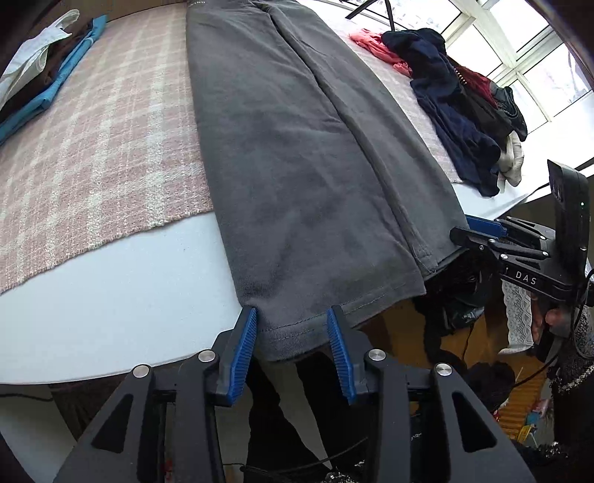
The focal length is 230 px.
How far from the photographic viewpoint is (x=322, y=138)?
0.614ft

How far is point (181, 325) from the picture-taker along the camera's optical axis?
129 mm

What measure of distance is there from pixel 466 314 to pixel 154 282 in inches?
37.38

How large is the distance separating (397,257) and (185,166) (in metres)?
0.178

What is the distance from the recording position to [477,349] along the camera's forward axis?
0.830m

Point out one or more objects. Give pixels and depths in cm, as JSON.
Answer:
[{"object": "table", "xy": [111, 297], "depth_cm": 11.5}, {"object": "long grey garment", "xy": [297, 167], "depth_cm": 16.9}]

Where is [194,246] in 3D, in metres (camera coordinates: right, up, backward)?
(-0.067, 0.003, -0.143)

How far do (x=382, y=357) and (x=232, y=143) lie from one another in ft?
0.561

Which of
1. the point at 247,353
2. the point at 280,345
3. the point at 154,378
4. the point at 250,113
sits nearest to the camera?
the point at 154,378

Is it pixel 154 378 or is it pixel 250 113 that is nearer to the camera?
pixel 154 378

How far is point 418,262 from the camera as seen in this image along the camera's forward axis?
0.172m

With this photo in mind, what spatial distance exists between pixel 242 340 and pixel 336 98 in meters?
0.246

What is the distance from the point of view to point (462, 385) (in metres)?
0.052

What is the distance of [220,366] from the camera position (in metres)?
0.073

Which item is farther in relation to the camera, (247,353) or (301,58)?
(301,58)

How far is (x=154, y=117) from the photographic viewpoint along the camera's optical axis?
15.0cm

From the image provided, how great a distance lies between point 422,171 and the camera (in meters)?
0.223

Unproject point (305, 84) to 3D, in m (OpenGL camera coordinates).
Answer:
(0.012, 0.183, -0.203)
